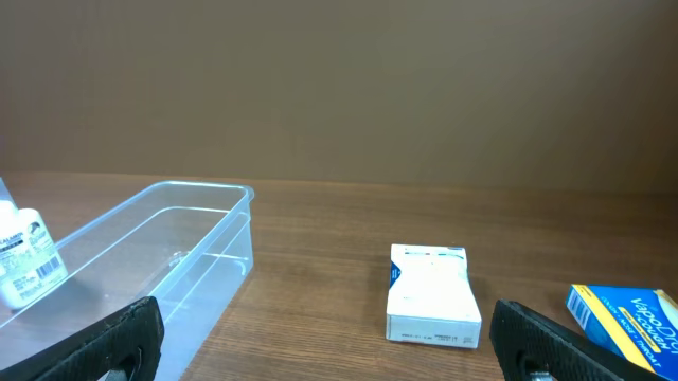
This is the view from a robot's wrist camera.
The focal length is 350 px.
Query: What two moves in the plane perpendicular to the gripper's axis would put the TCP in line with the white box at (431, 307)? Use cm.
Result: right: 8 cm; down: 15 cm
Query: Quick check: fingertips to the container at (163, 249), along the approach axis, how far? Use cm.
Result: 27 cm
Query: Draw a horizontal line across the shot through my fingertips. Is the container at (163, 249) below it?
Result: no
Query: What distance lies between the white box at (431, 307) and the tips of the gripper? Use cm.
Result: 23 cm
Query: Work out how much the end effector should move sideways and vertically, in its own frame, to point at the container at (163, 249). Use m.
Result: left: 0.21 m; down: 0.16 m
